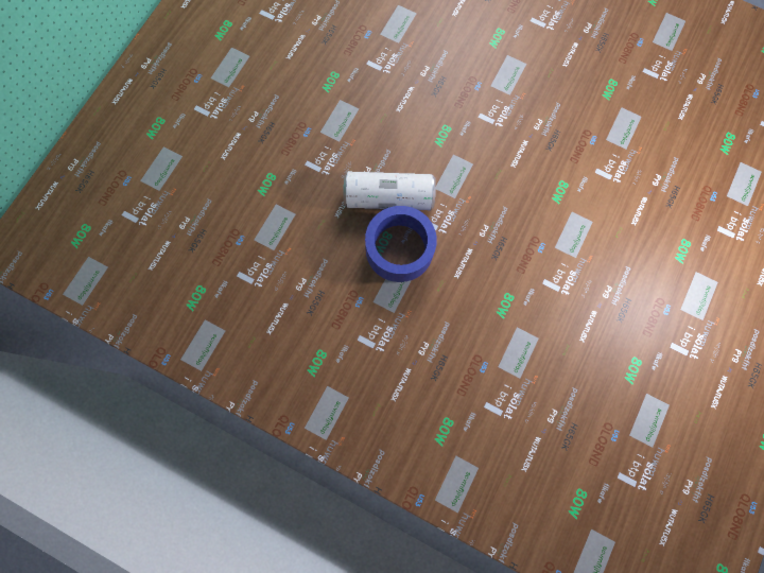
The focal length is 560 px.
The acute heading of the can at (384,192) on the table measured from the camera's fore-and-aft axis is 89 deg.
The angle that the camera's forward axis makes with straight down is 14 deg.
